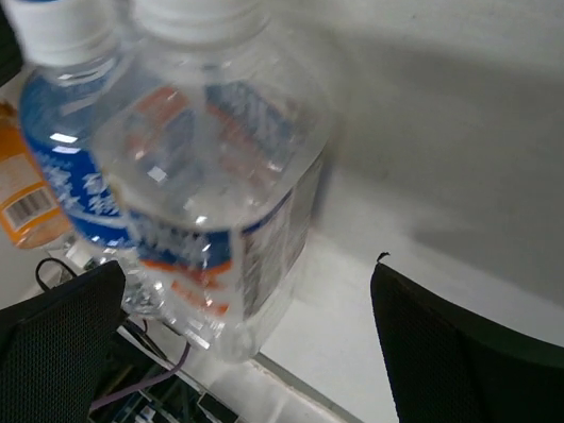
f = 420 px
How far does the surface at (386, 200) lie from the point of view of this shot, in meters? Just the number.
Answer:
0.156
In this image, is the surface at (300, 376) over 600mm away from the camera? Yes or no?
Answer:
No
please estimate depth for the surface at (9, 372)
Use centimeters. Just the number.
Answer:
8.0
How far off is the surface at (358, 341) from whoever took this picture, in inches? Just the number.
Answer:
10.1
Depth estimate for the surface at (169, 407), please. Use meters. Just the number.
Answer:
2.832
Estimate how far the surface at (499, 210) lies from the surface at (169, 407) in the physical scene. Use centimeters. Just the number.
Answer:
314.7
